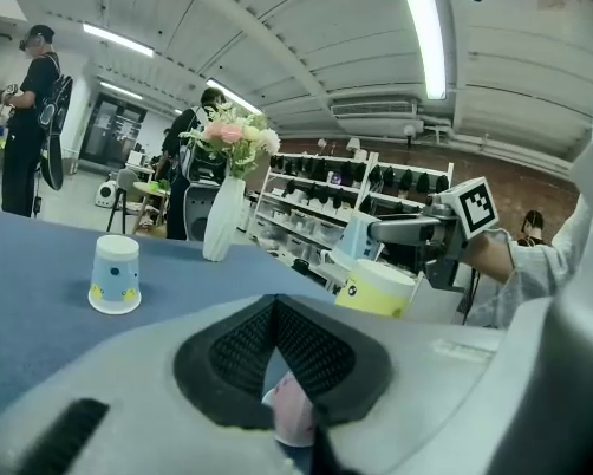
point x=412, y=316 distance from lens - 1.94 m
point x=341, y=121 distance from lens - 2.61 m
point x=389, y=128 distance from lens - 2.34 m
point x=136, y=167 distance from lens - 2.37 m
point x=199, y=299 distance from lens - 0.27 m
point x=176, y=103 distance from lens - 3.33 m
